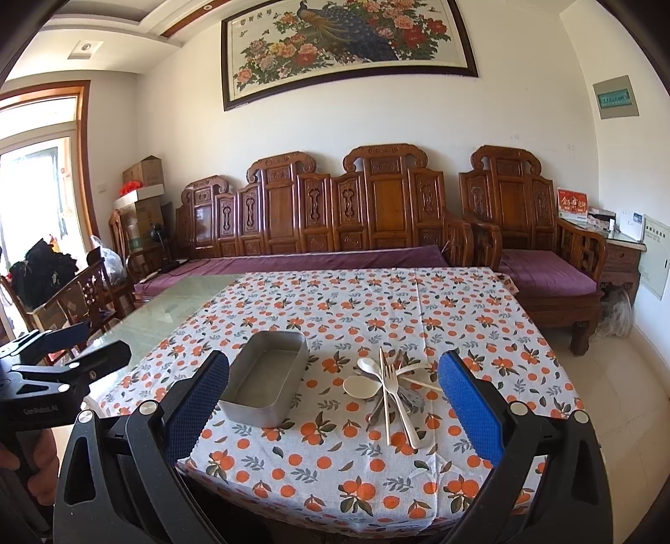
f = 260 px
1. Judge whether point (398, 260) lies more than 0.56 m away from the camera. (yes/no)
yes
